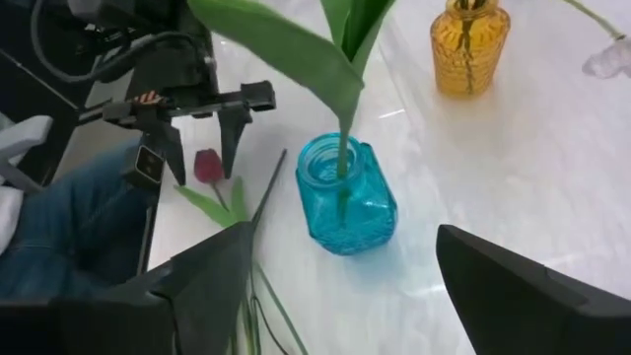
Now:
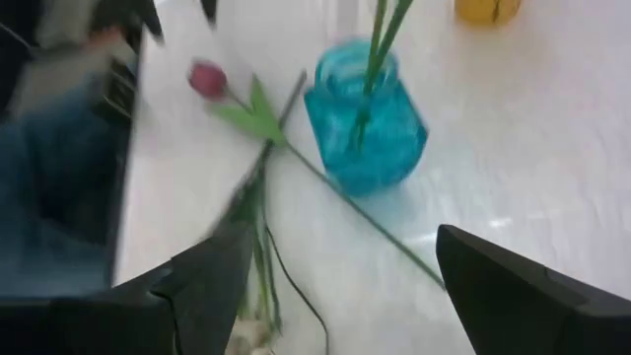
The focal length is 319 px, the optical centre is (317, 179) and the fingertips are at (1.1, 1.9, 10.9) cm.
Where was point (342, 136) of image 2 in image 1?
[325, 209]
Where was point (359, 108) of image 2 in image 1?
[338, 185]
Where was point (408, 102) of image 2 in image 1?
[380, 177]
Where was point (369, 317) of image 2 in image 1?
out of view
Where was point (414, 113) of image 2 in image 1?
[386, 187]
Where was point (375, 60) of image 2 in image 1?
[347, 149]
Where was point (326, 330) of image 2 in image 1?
out of view
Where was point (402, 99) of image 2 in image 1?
[375, 174]
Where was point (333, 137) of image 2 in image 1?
[318, 210]
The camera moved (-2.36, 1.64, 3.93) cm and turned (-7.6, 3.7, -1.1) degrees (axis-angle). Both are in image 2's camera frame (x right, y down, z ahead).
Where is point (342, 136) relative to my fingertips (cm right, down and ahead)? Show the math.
In image 1: (325, 209)
Lens distortion: small
Without the rotation = (325, 209) rotated by (7.6, -3.7, 1.1) degrees = (304, 167)
Shift in x = 304 - 342 = -38 px
Pixels from centre = 304 - 317 = -13 px
Depth = (focal length × move right - pixels from centre × move ahead) / shift = (319 × (-2.36) - (-13) × 3.93) / (-38) = (-752.84 - (-51.09)) / (-38) = -701.75 / (-38) = 18.5 cm
Right of the camera = (x - centre x) × depth / focal length = (342 - 317) × 18.5 / 319 = 1.4 cm
Down from the camera = (y - centre y) × depth / focal length = (136 - 179) × 18.5 / 319 = -2.5 cm
From the fingertips = (right, down, depth) - fingertips = (1.4, -2.5, 18.5) - (1.1, 1.9, 10.9) = (0.3, -4.4, 7.6) cm
If I closed now, would that point be between the fingertips? no
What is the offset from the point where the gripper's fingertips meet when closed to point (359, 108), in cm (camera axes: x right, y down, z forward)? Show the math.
In image 1: (338, 185)
Lens distortion: small
Without the rotation = (338, 185) rotated by (7.6, -3.7, 1.1) degrees = (318, 143)
Shift in x = 318 - 359 = -41 px
Pixels from centre = 318 - 317 = 1 px
Depth = (focal length × move right - pixels from centre × move ahead) / shift = (319 × (-2.36) - 1 × 3.93) / (-41) = (-752.84 - 3.93) / (-41) = -756.77 / (-41) = 18.5 cm
Right of the camera = (x - centre x) × depth / focal length = (359 - 317) × 18.5 / 319 = 2.4 cm
Down from the camera = (y - centre y) × depth / focal length = (108 - 179) × 18.5 / 319 = -4.1 cm
From the fingertips = (right, down, depth) - fingertips = (2.4, -4.1, 18.5) - (1.1, 1.9, 10.9) = (1.3, -6.0, 7.6) cm
If I closed now, would that point be between the fingertips? no
